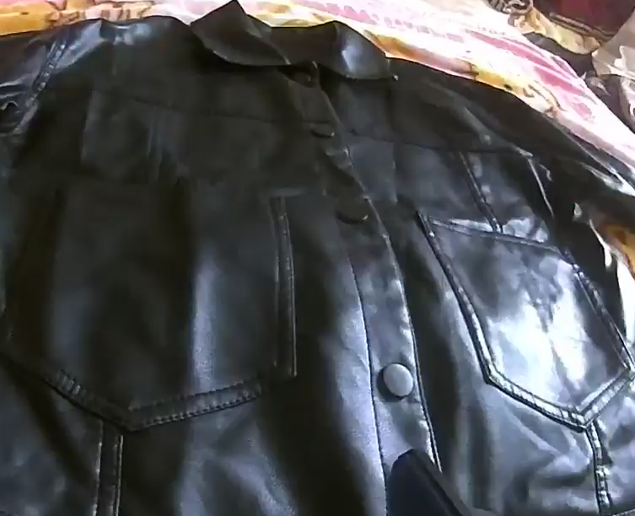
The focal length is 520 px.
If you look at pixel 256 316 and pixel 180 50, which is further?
pixel 180 50

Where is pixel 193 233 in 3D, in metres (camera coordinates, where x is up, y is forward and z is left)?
(0.012, 0.253, 0.061)

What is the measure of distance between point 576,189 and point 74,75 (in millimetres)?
418

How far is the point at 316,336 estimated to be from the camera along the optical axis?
0.23 meters

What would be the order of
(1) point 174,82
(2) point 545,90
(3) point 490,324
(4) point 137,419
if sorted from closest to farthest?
1. (4) point 137,419
2. (3) point 490,324
3. (1) point 174,82
4. (2) point 545,90

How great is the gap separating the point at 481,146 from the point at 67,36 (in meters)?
0.35

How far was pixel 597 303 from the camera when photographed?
324 millimetres

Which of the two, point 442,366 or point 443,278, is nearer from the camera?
point 442,366

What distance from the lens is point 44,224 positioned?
0.770 feet

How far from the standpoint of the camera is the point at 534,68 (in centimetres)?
78.9

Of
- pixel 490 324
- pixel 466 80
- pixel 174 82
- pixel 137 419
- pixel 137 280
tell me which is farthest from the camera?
pixel 466 80

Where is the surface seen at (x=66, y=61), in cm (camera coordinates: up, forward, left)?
(16.0, 35.4, 18.5)

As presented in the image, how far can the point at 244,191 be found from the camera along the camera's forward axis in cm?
29.6

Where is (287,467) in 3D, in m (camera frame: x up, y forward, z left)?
(-0.079, 0.188, 0.009)

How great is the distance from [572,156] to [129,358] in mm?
421

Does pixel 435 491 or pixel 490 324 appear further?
pixel 490 324

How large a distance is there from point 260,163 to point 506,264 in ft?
0.56

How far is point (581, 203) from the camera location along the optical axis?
409 mm

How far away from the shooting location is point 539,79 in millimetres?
757

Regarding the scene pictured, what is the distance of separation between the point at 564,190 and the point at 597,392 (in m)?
0.21

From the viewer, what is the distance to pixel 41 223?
236 millimetres

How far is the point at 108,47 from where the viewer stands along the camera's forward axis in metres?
0.39

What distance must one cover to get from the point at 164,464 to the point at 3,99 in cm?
27.0
